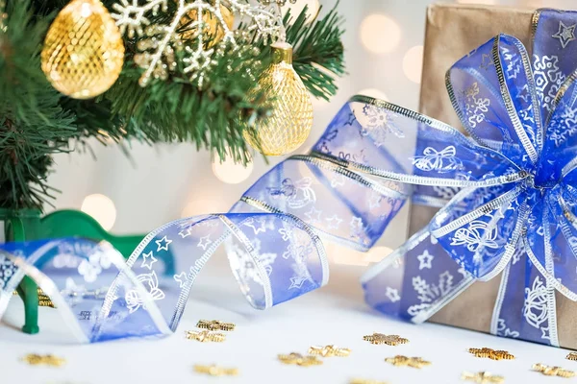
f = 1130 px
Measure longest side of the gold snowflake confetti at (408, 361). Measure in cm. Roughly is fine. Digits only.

2

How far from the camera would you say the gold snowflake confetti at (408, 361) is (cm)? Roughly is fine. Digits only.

57

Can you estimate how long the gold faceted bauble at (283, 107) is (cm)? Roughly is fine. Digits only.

6

